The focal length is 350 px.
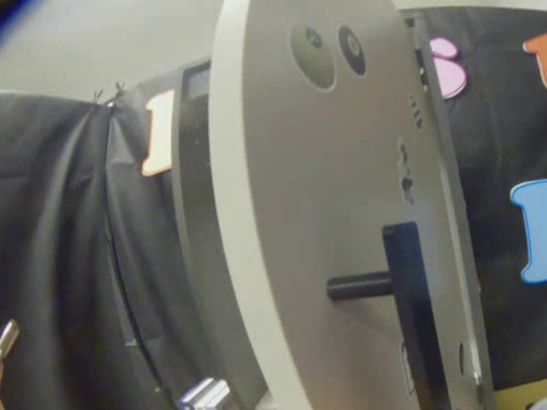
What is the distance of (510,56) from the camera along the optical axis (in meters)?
0.552

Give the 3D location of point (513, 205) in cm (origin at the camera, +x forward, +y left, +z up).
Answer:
(55.3, -44.0, 1.6)

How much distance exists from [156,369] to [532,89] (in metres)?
1.079

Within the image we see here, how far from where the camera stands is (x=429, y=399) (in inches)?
3.32

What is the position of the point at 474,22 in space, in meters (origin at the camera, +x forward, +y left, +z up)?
(0.585, -0.344, 0.482)

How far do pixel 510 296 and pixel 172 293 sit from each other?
715 millimetres

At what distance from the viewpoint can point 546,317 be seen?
0.510m

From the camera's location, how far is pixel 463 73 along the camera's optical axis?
1.950 feet

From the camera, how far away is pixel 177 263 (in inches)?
29.07

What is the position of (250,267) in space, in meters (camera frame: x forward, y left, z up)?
(0.098, 0.007, -0.019)

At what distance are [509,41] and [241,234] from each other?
758mm

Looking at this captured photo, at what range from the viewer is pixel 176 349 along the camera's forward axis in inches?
29.08

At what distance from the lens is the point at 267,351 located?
3.76 inches

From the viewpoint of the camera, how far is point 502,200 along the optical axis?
0.562 meters

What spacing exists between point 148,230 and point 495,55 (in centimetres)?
83.0

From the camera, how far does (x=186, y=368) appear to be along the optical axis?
2.394ft
